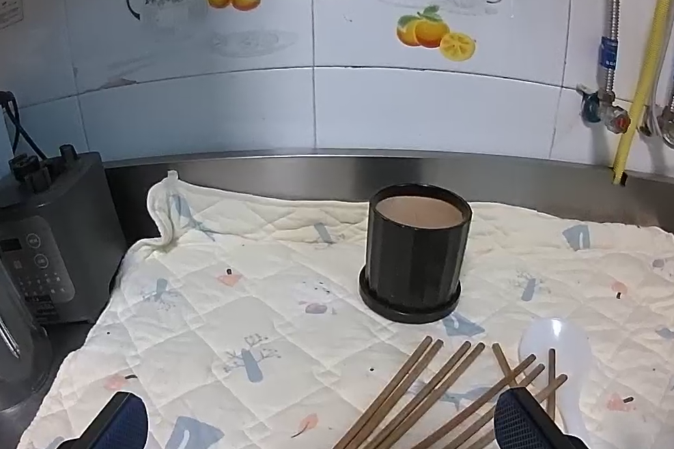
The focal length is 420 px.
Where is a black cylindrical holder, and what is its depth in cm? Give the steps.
Location: (399, 284)
Opposite edges: (367, 247), (462, 260)
Apparent span = √((462 - 367)² + (260 - 247)²) = 96 px
Real span ≈ 9.5 cm
Depth = focal length × real span / apparent span = 420 × 9.5 / 96 = 41.6 cm
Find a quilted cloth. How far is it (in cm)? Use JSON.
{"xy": [236, 321], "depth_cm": 42.9}
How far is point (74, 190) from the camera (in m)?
0.383
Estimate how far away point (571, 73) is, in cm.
44.4
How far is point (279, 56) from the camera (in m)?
0.461
